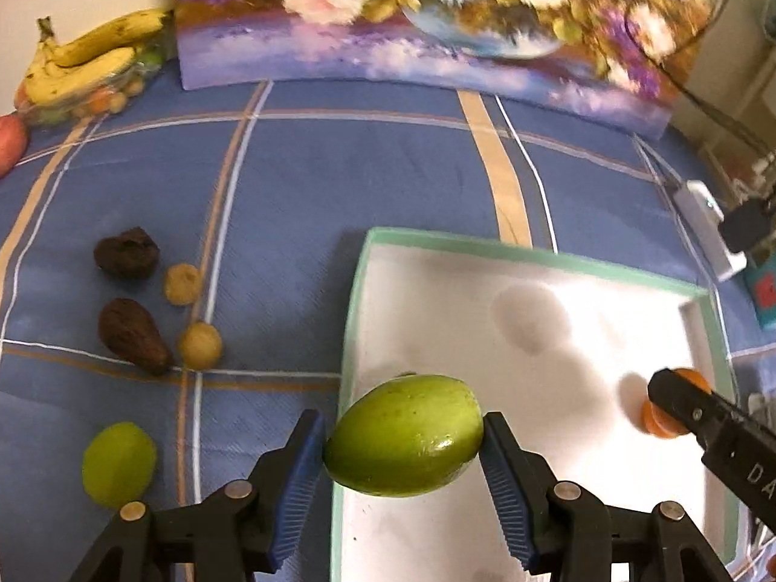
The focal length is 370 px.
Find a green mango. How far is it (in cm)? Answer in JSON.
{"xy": [410, 436], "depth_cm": 10.4}
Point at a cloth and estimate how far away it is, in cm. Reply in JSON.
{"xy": [262, 185], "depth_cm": 24.1}
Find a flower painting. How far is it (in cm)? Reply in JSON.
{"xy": [517, 21], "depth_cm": 26.2}
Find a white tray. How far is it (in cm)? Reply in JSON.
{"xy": [558, 343], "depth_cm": 22.4}
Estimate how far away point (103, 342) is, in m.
0.17
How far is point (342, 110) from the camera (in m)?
0.29
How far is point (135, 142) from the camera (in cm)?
24.8
